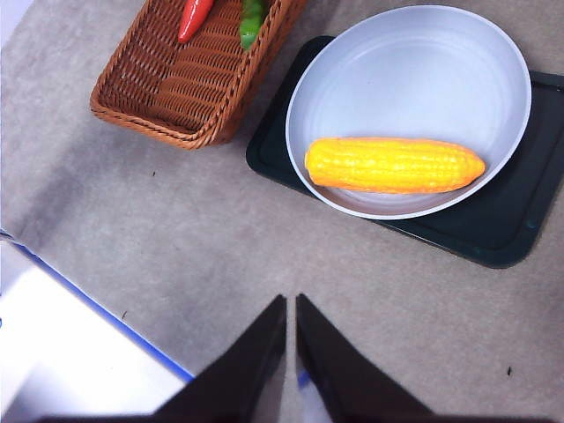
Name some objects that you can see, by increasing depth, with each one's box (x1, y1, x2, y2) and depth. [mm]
1. black rectangular tray: [247, 36, 564, 268], 296 mm
2. yellow corn cob: [305, 137, 486, 194], 303 mm
3. gray round pan: [286, 6, 531, 219], 349 mm
4. brown wicker basket: [90, 0, 306, 149], 460 mm

